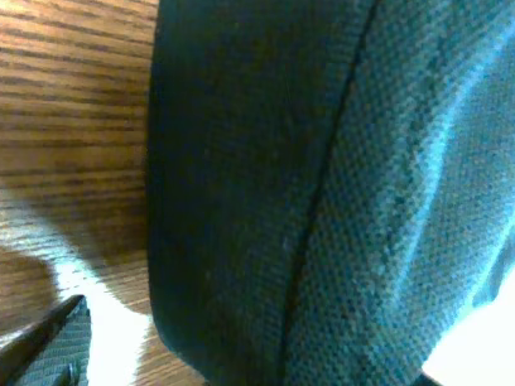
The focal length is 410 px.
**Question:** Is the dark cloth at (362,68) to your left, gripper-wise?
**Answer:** no

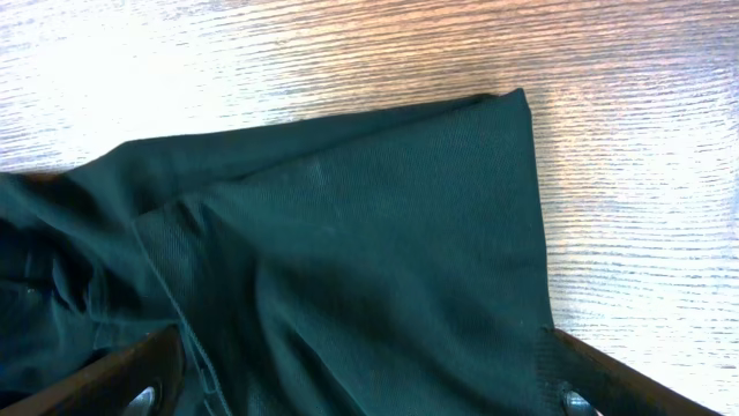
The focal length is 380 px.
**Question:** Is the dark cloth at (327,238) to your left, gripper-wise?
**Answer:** yes

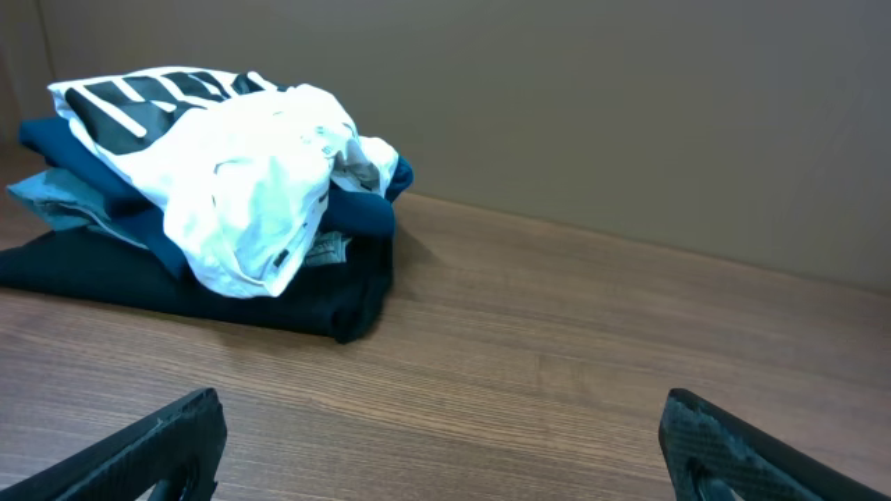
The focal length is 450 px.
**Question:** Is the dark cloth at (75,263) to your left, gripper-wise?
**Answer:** yes

